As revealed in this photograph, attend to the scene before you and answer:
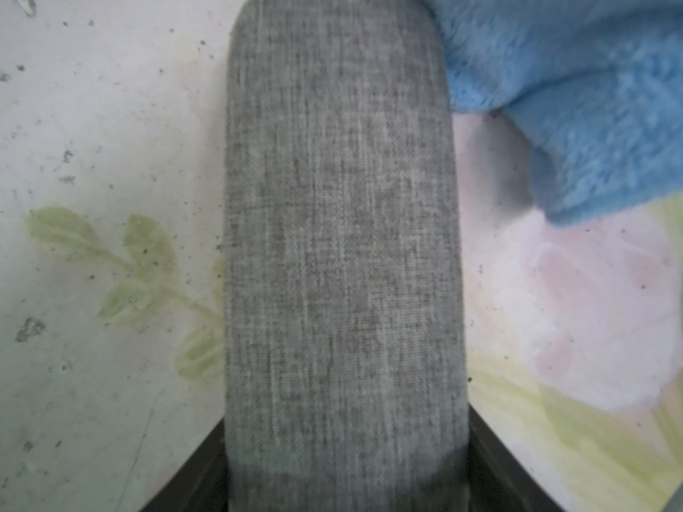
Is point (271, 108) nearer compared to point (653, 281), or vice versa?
point (271, 108)

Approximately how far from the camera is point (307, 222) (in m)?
0.064

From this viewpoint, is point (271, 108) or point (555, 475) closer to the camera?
point (271, 108)

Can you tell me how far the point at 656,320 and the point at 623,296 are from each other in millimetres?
15

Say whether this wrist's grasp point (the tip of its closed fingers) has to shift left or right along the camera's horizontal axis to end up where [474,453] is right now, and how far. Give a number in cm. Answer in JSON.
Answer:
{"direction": "right", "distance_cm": 3.3}

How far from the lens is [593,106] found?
0.217 feet

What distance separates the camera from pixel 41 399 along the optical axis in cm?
10.0

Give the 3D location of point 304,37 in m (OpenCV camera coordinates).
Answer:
(-0.009, -0.049, 0.069)

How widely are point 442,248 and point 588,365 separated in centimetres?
8.5

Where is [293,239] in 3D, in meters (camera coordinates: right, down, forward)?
(-0.011, -0.004, 0.064)

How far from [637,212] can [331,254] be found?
0.125m

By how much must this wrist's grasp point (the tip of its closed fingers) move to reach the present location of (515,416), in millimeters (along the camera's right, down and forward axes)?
(59, 5, 6)

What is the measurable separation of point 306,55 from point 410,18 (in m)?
0.028

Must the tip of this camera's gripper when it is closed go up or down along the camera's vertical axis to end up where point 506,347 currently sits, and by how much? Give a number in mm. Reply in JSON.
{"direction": "up", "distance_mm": 17}

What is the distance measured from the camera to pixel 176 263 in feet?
0.336

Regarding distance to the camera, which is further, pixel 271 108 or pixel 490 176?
pixel 490 176

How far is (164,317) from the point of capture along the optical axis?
0.333 ft

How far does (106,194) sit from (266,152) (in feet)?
0.246

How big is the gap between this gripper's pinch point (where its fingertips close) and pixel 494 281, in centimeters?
6.7

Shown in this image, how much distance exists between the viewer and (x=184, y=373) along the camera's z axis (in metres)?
0.101

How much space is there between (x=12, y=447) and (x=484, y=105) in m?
0.190

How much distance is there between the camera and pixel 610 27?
0.059 metres

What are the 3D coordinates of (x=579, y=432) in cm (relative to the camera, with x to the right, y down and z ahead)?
(8.6, 6.0, 10.2)

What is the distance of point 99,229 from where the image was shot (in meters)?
0.103

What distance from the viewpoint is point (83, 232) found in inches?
4.03
